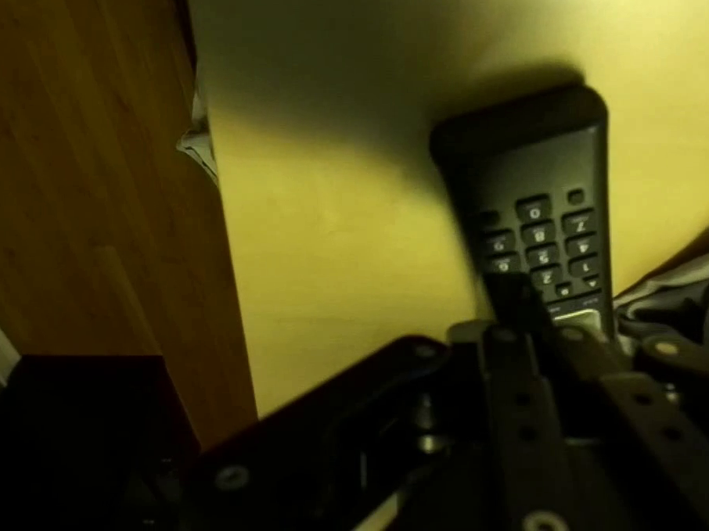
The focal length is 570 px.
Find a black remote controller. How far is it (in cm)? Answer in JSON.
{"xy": [519, 152], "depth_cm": 16.2}
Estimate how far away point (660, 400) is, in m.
0.097
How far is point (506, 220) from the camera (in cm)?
17.8
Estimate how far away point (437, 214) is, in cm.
21.0
